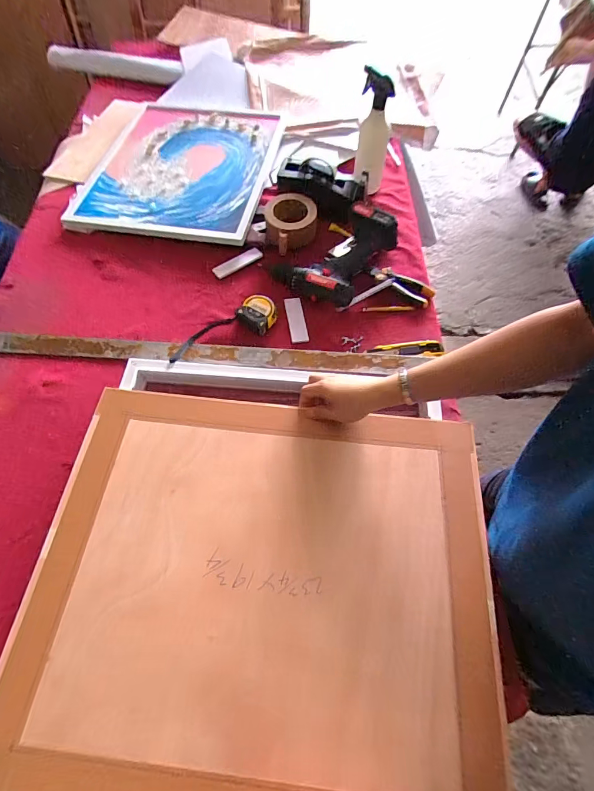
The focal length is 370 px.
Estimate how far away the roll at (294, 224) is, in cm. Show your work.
Edge pixels: (284, 193), (284, 255)
True size parallel to the image plane ~ 13.5 cm
Size in the image = 255 - 193 = 62 px
Distance from the camera = focal length * true size / size in the image = 370 * 13.5 / 62 = 80.6 cm
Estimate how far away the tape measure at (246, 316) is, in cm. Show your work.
Edge pixels: (170, 366), (270, 299)
True size parallel to the image plane ~ 22.8 cm
Size in the image = sqrt((270 - 170)**2 + (366 - 299)**2) = 120 px
Distance from the camera = focal length * true size / size in the image = 370 * 22.8 / 120 = 70.3 cm
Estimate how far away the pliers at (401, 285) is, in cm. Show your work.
Edge pixels: (370, 269), (432, 300)
True size parallel to the image plane ~ 14.3 cm
Size in the image = sqrt((432 - 370)**2 + (300 - 269)**2) = 69 px
Distance from the camera = focal length * true size / size in the image = 370 * 14.3 / 69 = 76.7 cm
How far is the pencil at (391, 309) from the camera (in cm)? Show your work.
Edge pixels: (361, 310), (414, 307)
True size parallel to the image plane ~ 10.7 cm
Size in the image = sqrt((414 - 361)**2 + (310 - 307)**2) = 53 px
Distance from the camera = focal length * true size / size in the image = 370 * 10.7 / 53 = 74.7 cm
